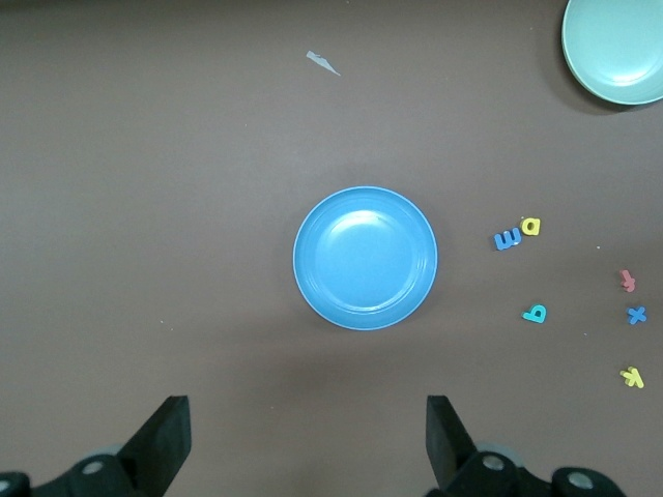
<question>I need the width of the blue plate @ [365, 254].</question>
<answer>0.196 m</answer>
